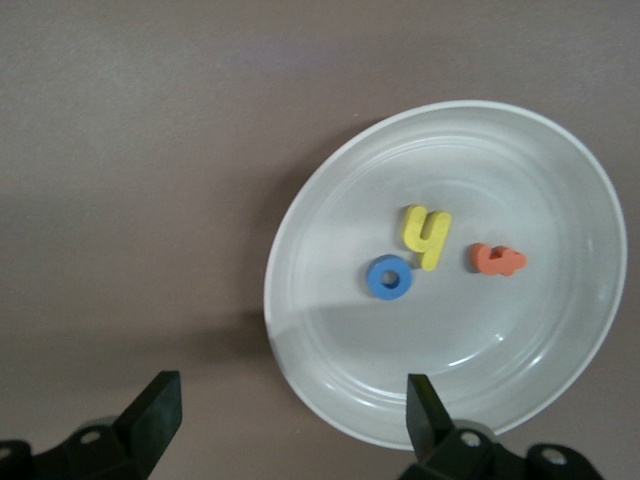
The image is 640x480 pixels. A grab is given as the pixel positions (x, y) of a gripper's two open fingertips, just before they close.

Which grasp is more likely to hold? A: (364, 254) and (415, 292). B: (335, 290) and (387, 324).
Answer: A

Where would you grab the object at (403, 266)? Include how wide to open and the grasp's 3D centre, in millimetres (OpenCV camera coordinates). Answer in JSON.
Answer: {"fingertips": [[376, 242], [399, 307]], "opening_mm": 43, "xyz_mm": [37, 20, 219]}

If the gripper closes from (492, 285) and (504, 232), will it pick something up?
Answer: Yes

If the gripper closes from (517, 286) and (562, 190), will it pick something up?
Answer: No

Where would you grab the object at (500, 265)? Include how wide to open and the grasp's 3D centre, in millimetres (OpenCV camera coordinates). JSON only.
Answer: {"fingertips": [[487, 289], [506, 228]], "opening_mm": 37, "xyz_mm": [101, 10, 223]}

